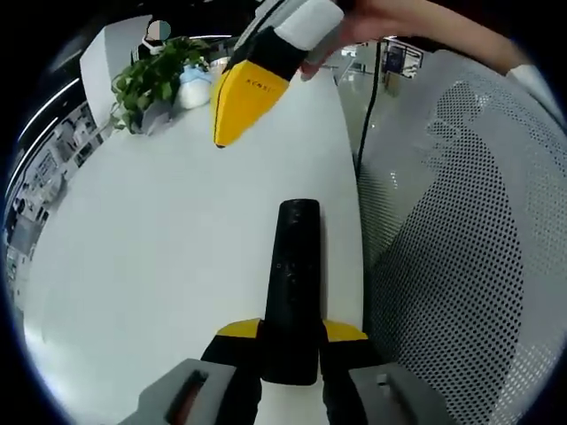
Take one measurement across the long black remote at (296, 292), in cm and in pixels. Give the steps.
True size ≈ 3.4 cm
Endpoints: (267, 292), (320, 292)
Size in the image = 320 - 267 = 53 px
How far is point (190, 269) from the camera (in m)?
0.153
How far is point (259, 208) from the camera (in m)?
0.191
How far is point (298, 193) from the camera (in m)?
0.201
